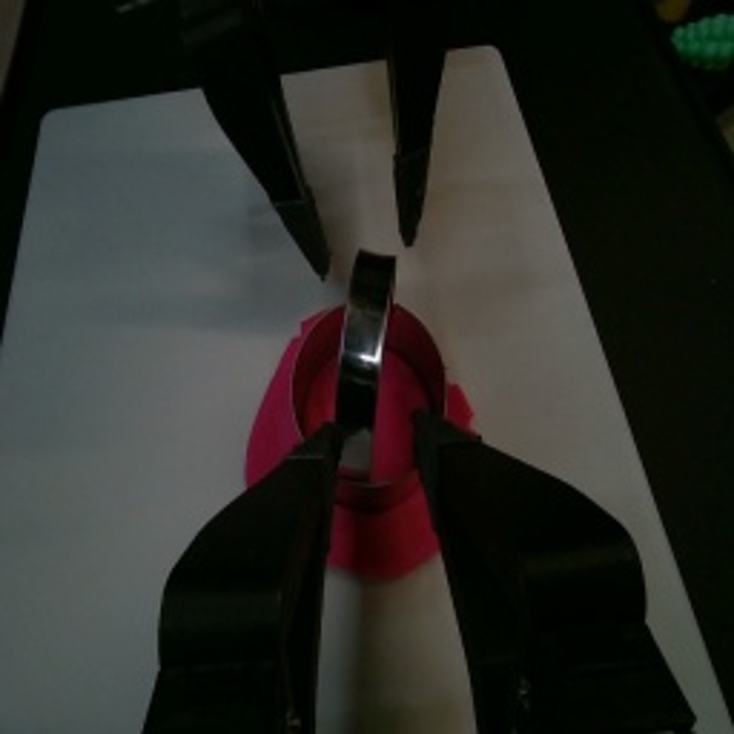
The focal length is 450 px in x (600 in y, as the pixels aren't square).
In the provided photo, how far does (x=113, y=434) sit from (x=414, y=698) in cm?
14.5

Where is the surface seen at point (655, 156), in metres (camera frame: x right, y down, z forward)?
(0.158, -0.087, 0.243)

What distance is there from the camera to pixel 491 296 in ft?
0.70

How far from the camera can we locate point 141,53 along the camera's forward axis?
0.27 m

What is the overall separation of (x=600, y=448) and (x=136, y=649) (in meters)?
0.19

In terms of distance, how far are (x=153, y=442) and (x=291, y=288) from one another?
0.260 feet

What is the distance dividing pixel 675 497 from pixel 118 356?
24.3 cm

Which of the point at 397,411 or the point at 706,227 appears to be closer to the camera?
the point at 397,411

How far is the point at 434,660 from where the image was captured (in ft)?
0.52

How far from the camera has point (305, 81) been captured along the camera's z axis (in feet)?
0.85

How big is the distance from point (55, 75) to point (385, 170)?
20.3cm

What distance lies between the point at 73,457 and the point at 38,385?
3.4 centimetres

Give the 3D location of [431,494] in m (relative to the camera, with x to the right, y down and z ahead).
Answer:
(0.019, 0.028, 0.132)

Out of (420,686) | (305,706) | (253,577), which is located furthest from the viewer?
(420,686)

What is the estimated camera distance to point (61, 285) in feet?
0.70

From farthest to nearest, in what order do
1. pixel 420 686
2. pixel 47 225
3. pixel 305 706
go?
1. pixel 47 225
2. pixel 420 686
3. pixel 305 706

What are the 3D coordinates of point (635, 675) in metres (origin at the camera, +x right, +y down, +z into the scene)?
(0.041, 0.035, 0.067)

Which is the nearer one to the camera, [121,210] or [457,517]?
[457,517]

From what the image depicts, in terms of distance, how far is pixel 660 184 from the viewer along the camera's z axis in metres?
0.24

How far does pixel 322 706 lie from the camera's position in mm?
155

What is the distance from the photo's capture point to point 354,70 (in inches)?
10.38

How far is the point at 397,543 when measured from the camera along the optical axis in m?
0.16
